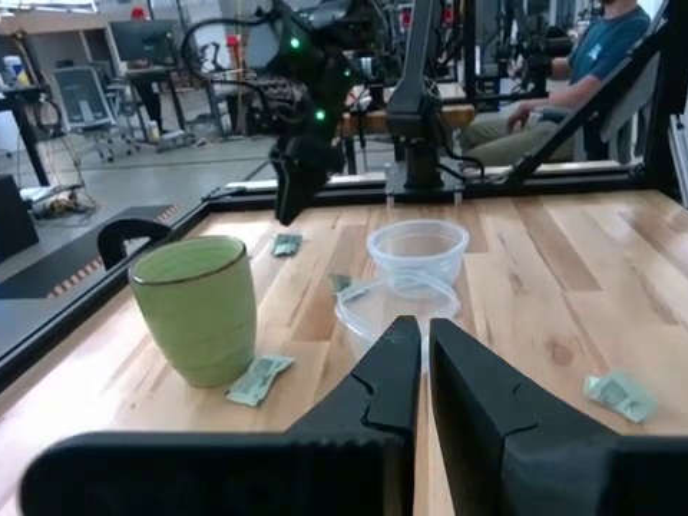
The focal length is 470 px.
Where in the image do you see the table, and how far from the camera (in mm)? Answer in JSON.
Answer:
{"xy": [541, 287], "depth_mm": 473}

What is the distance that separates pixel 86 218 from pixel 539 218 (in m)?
3.815

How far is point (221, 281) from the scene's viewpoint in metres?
0.360

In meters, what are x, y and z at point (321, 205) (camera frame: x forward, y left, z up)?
(0.809, 0.036, 0.090)

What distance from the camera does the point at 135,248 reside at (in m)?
0.713

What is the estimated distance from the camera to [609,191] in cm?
70.8

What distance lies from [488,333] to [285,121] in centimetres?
32.1

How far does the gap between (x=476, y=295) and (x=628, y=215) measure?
0.314 metres

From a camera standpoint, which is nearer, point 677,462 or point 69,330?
point 677,462

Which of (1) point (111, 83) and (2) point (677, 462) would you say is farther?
(1) point (111, 83)

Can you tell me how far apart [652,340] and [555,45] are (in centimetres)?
172.2

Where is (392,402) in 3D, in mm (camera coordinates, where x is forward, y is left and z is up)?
(65, -7, -20)

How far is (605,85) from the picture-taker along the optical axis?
26.06 inches

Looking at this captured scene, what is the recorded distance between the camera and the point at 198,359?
1.237 feet

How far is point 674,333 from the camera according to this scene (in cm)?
37.4

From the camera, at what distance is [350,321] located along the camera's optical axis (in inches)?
14.59

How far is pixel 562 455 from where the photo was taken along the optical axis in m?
0.042

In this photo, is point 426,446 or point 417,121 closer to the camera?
point 426,446
